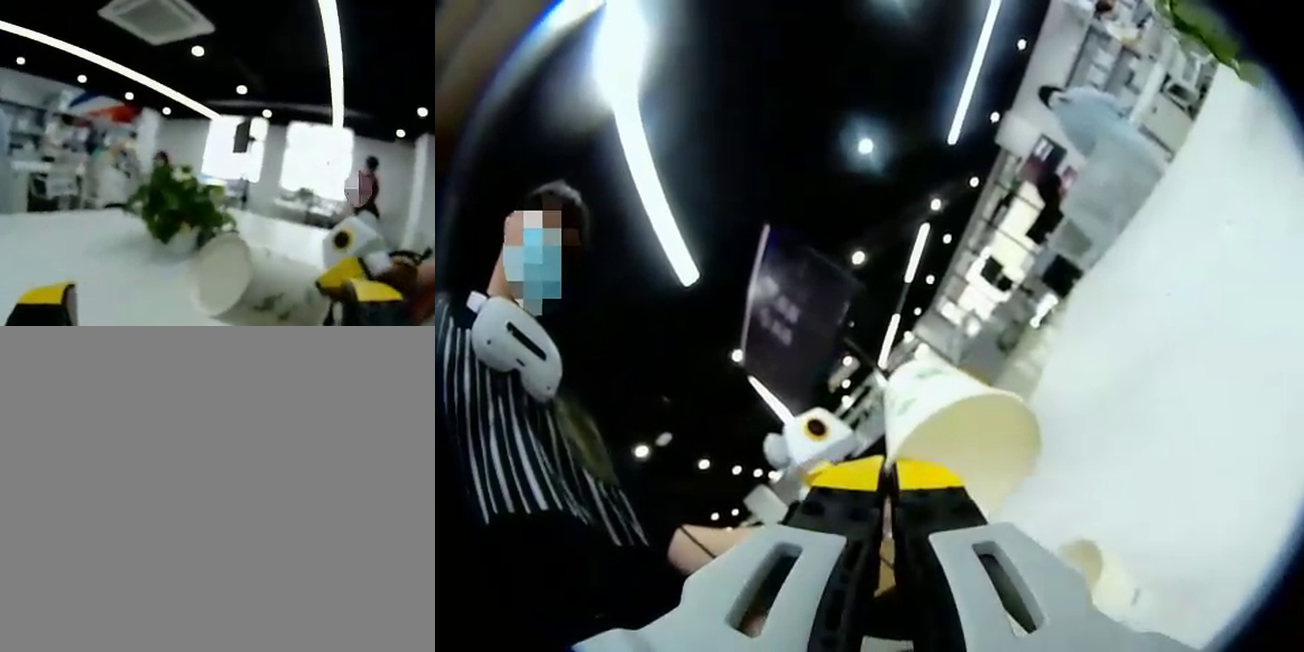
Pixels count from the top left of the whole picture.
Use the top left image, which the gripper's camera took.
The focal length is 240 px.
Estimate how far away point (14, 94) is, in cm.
336.3
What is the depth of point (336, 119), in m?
4.31
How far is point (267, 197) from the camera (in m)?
5.31
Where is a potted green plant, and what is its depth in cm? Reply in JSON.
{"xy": [178, 205], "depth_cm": 73.4}
